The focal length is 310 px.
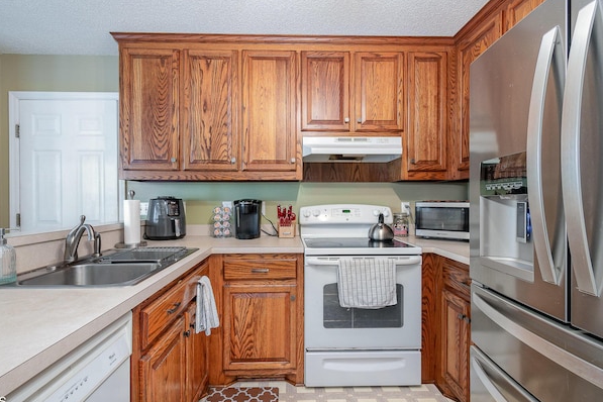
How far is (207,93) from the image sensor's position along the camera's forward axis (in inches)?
84.9

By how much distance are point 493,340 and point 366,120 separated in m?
1.54

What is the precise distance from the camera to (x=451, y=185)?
2603mm

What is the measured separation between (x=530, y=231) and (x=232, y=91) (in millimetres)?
1887

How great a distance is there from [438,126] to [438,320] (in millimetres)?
1310

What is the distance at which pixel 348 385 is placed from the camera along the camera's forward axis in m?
1.88

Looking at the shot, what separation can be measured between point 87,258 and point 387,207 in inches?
78.7

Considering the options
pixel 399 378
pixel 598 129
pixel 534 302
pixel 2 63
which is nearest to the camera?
pixel 598 129

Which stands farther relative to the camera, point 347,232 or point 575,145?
point 347,232

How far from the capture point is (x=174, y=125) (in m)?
2.13

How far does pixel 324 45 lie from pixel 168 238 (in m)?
1.76

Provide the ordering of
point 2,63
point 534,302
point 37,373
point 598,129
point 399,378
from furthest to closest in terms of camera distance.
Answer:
point 2,63
point 399,378
point 534,302
point 598,129
point 37,373

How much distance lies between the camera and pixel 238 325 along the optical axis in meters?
1.89

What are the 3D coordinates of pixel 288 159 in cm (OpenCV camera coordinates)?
(-10, -30, 219)

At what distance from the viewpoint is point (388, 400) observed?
1790 mm

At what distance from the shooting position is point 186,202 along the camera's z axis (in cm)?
248

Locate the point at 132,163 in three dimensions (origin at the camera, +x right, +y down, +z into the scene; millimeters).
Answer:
(-1168, -261, 2123)

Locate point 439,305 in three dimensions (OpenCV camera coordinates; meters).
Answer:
(0.84, 0.64, 1.89)

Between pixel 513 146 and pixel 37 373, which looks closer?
pixel 37 373

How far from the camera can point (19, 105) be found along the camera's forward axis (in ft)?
7.99

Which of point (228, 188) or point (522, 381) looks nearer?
point (522, 381)

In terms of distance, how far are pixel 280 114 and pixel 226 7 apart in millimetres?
701

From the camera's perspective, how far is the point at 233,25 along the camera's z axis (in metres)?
2.04
